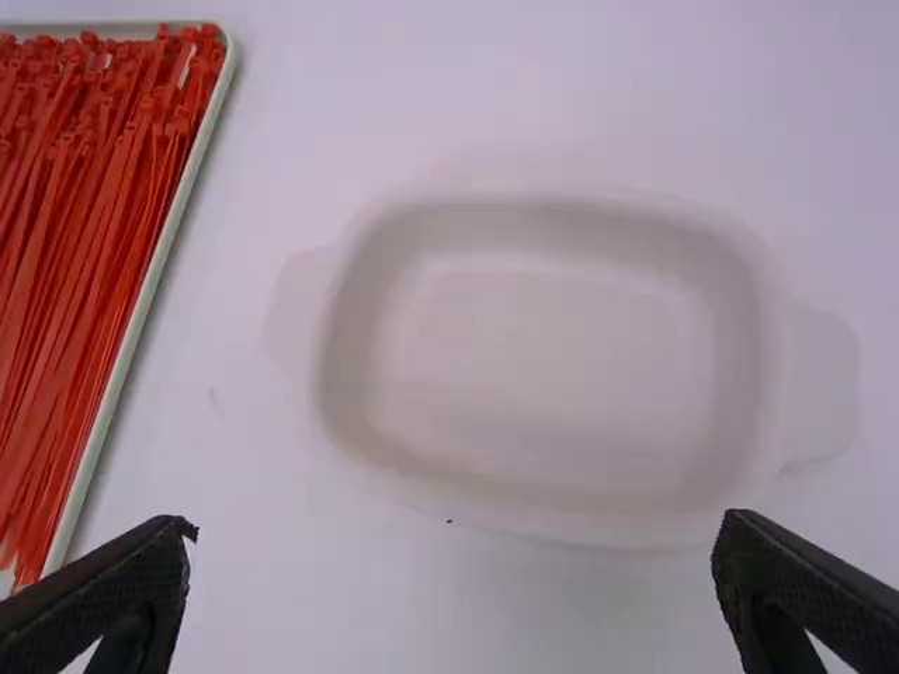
Input: In a horizontally flipped, selfie-style version of this photo, is the tray at (x=158, y=260) on the left or right?
1) right
2) left
Output: 1)
Input: Imagine wiping the image blank with a sideways stroke beginning at the left border. Does the tray at (x=158, y=260) vanish ahead of the centre point?
1) no
2) yes
Output: 2)
